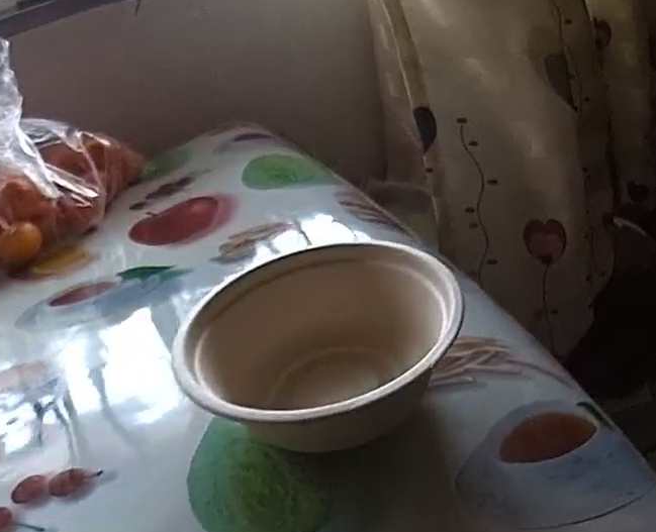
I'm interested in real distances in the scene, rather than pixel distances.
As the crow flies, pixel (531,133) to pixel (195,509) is 44.7 centimeters.
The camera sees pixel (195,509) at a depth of 24.8 centimeters.
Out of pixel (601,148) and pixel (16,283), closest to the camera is pixel (16,283).
